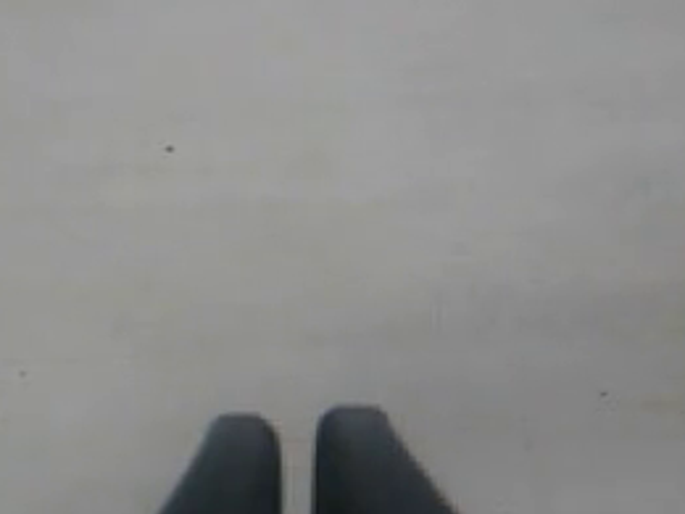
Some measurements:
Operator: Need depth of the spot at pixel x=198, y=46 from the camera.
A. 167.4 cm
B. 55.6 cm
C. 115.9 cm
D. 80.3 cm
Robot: B. 55.6 cm
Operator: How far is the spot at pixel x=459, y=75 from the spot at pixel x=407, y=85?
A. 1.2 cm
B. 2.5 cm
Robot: B. 2.5 cm
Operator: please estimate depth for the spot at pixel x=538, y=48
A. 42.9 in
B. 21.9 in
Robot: B. 21.9 in
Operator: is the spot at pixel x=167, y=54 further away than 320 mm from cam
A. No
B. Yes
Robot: B. Yes
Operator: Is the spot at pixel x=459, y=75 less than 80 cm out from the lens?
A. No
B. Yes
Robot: B. Yes
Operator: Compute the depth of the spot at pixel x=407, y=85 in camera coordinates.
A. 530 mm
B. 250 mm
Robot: A. 530 mm
